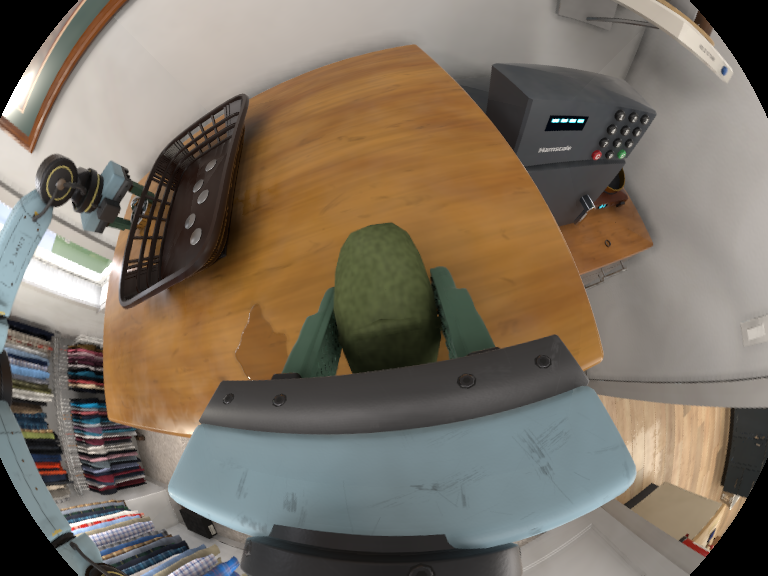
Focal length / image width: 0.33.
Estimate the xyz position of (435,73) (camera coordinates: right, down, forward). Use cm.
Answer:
(7.7, -32.1, 27.7)

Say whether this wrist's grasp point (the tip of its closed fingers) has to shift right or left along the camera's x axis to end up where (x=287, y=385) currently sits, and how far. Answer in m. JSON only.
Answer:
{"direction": "left", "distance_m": 0.031}

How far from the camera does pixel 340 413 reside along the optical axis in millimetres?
55

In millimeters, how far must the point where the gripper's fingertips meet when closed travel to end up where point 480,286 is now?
80

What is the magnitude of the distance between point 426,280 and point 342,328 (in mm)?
46

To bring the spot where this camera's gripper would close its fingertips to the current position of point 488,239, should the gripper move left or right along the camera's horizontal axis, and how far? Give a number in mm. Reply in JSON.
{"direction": "right", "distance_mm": 84}

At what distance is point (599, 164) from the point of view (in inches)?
12.33

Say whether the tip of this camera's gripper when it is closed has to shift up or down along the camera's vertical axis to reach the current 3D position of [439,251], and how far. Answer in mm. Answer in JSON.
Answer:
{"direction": "up", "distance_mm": 32}

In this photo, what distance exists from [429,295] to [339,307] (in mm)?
42

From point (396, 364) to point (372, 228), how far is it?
69 mm

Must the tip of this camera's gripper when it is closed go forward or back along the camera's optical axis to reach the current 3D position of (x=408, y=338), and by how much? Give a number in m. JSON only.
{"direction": "back", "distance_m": 0.049}

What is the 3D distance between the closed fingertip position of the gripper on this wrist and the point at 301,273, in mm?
101

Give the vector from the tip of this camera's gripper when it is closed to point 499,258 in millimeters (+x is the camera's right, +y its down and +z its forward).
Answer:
(91, -26, 37)

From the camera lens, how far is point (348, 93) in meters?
0.290

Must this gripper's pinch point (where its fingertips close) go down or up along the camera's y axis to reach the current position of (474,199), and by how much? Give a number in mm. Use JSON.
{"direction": "up", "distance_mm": 81}

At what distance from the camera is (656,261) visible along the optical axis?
0.508 metres

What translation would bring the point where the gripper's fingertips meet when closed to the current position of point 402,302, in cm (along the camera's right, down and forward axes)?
(0.5, 0.4, -4.7)

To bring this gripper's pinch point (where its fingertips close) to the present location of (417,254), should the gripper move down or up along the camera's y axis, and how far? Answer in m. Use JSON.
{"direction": "up", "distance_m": 0.019}

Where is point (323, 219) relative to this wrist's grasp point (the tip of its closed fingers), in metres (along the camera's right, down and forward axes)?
(-0.060, -0.067, 0.076)

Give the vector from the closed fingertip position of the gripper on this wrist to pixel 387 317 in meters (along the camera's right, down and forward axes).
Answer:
(-0.001, 0.010, -0.047)
